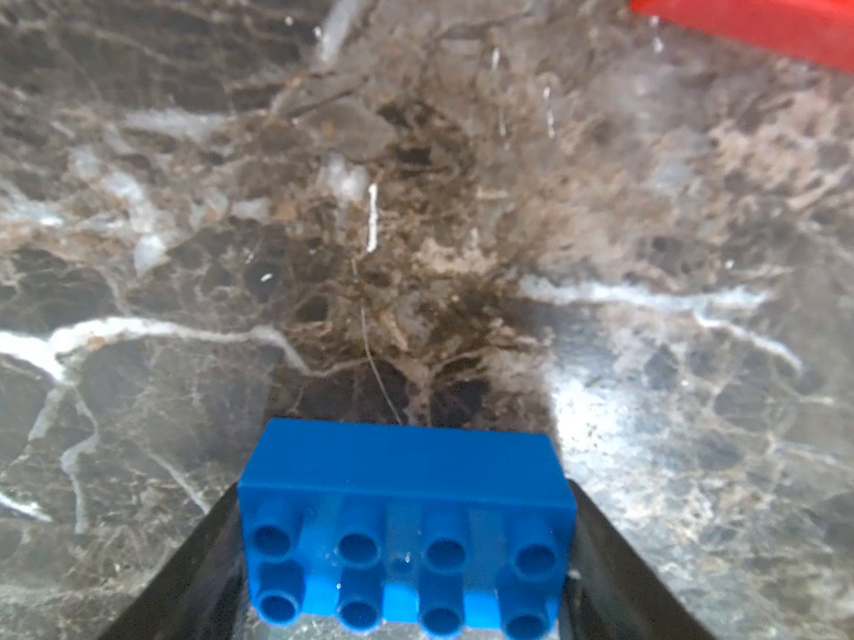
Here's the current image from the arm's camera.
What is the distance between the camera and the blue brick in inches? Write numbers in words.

three inches

